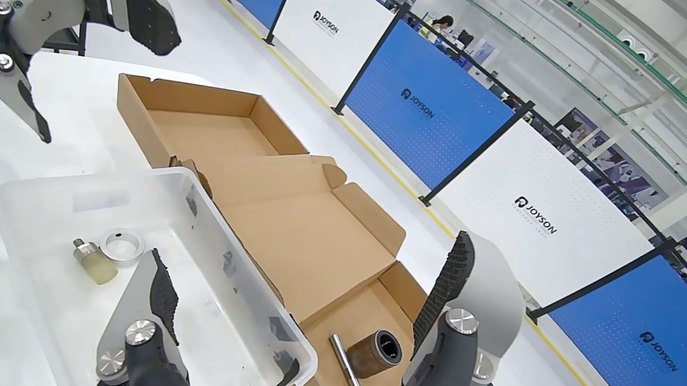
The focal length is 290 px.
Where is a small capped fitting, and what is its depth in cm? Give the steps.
Pixel: (95, 264)
Edges: (73, 241), (111, 279)
Size in the image = sqrt((111 - 73)**2 + (279 - 241)**2) = 54 px
Physical size ~ 6.0 cm
Distance = focal length * physical size / size in the image = 290 * 6.0 / 54 = 32.2 cm
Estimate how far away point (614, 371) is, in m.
2.120
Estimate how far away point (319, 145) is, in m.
2.376
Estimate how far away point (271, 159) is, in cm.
54.6
